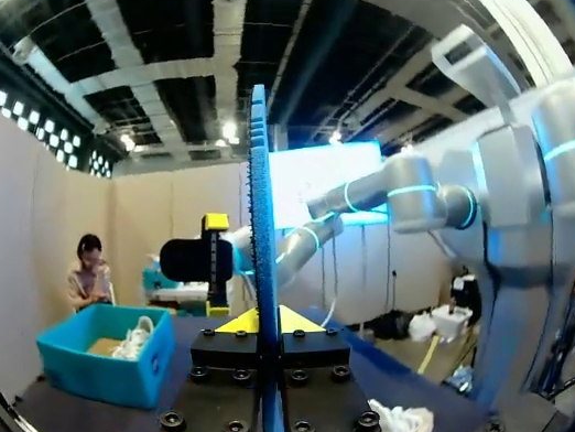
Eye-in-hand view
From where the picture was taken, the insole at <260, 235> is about 8.6 cm away.
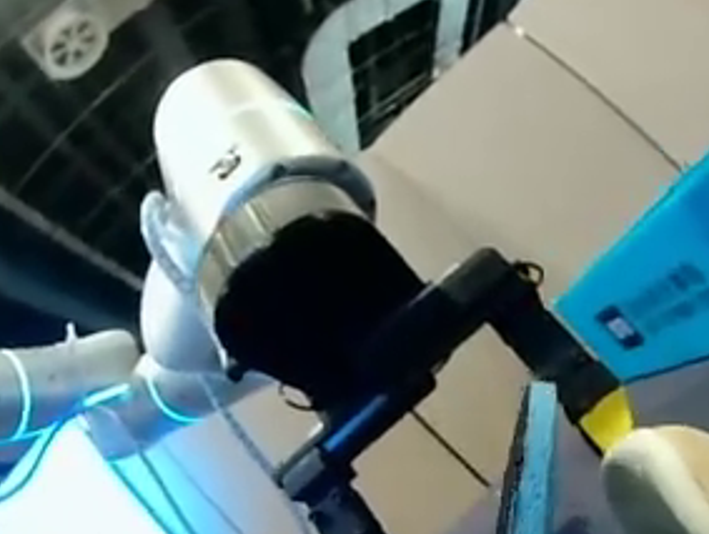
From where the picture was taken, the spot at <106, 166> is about 497.9 cm away.
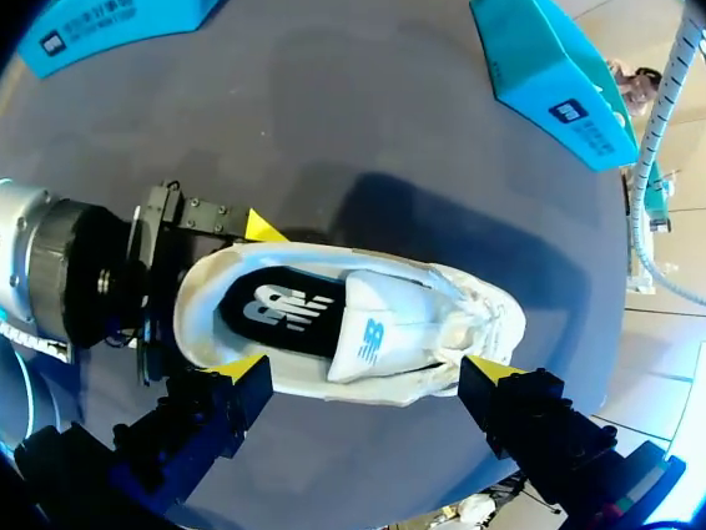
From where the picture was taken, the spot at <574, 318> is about 33.9 cm away.
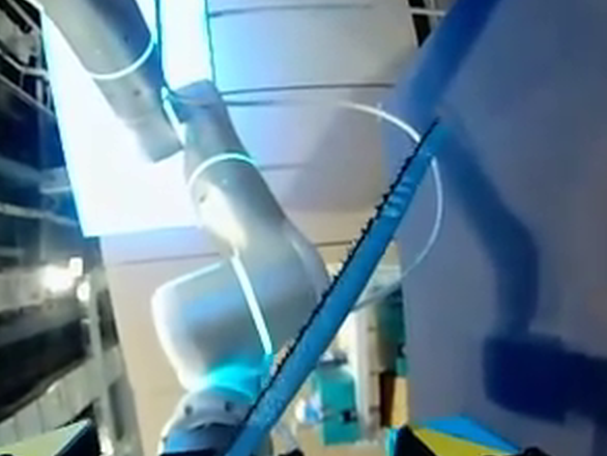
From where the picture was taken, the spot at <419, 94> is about 78.1 cm away.
